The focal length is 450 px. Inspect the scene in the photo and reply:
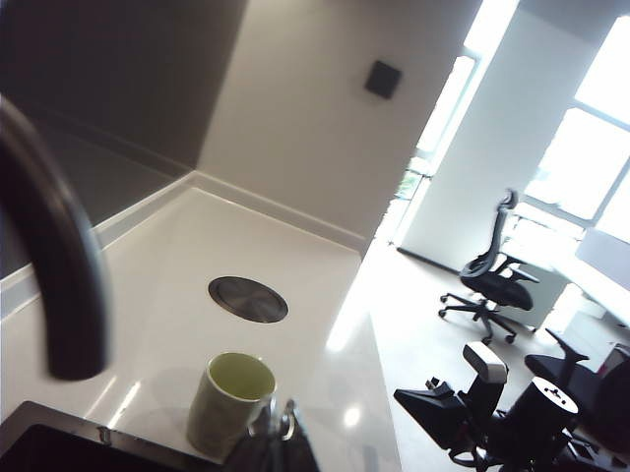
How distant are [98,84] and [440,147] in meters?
3.758

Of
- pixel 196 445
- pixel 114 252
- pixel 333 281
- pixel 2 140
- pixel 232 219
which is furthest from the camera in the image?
pixel 232 219

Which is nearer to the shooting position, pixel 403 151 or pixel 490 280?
pixel 403 151

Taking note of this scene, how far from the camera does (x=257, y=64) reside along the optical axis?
1.288 m

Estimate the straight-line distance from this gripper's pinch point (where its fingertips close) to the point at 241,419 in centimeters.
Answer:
46.3

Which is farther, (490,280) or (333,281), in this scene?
(490,280)

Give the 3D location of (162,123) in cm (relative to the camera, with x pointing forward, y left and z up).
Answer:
(97.6, 34.9, 24.8)

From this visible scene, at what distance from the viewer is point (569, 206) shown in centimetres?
425.2

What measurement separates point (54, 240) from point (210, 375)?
0.408 metres

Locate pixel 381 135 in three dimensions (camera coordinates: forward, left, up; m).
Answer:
(1.339, -0.174, 0.306)

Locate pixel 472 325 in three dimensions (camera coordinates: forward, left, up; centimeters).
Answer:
(340.6, -113.0, -67.6)

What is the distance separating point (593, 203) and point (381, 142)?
3729 mm

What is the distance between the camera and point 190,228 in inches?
44.18

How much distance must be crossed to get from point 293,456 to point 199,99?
3.938ft

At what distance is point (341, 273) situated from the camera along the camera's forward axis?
4.045 ft

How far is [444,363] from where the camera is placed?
8.807 ft

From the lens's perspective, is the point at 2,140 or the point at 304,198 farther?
the point at 304,198

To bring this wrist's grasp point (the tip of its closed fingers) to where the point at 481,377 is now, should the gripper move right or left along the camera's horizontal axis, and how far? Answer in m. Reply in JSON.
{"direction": "right", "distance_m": 0.203}

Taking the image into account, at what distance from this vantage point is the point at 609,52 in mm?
3774

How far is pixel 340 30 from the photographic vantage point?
1.252m

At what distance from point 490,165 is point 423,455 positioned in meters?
2.917

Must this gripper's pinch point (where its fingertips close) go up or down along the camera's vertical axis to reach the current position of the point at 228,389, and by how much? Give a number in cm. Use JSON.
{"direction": "down", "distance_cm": 15.7}

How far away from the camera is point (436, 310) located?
11.281ft

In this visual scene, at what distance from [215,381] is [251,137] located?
3.074 ft

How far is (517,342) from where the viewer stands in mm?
3453

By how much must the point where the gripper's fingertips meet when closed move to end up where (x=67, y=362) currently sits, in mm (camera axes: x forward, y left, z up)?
(69, 84, -8)

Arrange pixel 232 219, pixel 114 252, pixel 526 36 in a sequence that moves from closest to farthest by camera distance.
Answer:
pixel 114 252
pixel 232 219
pixel 526 36
